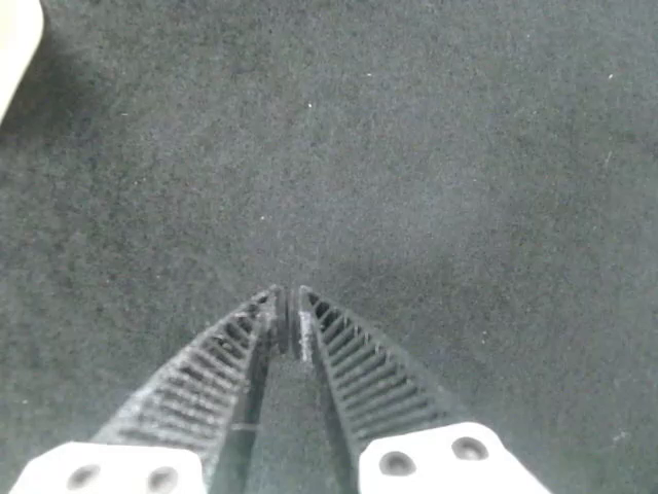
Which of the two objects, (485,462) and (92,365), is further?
(92,365)

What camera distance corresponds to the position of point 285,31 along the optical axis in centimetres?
16.1

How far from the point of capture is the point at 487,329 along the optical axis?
17.3 cm

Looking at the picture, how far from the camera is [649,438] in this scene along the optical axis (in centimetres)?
18.3

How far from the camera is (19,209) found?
0.144 m

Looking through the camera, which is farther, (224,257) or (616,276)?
(616,276)

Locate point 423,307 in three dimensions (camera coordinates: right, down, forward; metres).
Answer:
(0.036, 0.024, 0.168)

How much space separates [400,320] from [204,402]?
3.52 inches

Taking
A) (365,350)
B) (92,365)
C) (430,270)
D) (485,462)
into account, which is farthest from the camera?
(430,270)

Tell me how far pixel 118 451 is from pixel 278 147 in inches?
4.20

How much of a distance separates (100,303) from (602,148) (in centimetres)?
19.2

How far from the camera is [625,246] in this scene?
18.5 cm

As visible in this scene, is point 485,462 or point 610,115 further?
point 610,115

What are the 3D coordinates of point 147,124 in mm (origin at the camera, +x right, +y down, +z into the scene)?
(-57, -38, 152)

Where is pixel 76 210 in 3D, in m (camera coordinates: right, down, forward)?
(-0.077, -0.009, 0.147)

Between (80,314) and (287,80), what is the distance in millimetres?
102

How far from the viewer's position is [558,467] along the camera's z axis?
0.576 feet

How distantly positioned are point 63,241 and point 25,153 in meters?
0.029

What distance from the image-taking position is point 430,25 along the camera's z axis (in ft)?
0.562

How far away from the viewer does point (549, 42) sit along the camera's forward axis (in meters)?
0.181

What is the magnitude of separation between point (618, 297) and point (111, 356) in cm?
18.6

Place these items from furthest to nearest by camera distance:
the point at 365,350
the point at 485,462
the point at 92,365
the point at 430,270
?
the point at 430,270 > the point at 92,365 > the point at 365,350 > the point at 485,462

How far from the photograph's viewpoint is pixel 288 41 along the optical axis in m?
0.161
